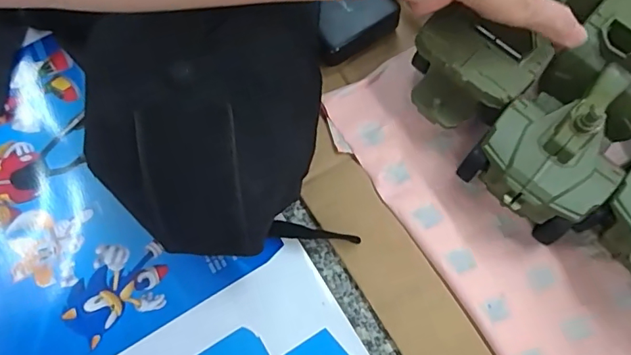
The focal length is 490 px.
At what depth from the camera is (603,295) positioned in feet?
1.093

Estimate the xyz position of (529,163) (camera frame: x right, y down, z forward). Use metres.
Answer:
(0.130, -0.009, 0.297)

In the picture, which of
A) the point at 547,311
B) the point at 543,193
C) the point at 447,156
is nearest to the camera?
the point at 543,193

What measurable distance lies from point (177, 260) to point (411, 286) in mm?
167

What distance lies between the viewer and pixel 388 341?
335 mm

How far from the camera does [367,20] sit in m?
0.378

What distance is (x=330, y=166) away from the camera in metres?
0.369

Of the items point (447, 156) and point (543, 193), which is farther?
point (447, 156)

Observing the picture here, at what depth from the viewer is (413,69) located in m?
0.394

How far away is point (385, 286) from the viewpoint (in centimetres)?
34.1

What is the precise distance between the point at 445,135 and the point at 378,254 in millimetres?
106

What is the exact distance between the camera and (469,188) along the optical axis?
0.359 m

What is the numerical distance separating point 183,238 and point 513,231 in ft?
0.745

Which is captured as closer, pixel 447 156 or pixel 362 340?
pixel 362 340

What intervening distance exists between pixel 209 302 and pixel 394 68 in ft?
0.745

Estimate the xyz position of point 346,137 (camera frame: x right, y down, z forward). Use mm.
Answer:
(24, -30, 372)

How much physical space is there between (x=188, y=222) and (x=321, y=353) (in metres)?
0.128

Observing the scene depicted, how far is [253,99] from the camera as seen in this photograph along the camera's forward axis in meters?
0.265

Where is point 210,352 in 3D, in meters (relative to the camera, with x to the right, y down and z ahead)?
(-0.071, 0.118, 0.330)

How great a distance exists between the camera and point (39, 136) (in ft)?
1.259

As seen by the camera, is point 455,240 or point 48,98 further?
point 48,98

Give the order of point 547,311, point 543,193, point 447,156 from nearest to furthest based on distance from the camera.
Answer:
point 543,193 → point 547,311 → point 447,156
